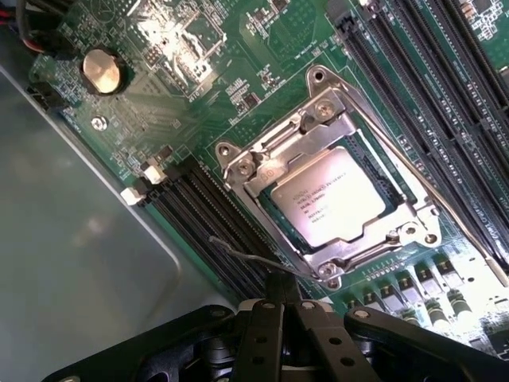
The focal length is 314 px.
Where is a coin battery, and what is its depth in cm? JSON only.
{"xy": [101, 70], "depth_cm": 14.7}
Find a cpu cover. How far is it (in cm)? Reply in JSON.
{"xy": [259, 163], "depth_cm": 14.9}
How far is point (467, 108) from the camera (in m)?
0.12
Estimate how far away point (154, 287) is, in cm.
16.1
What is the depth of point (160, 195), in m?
0.17
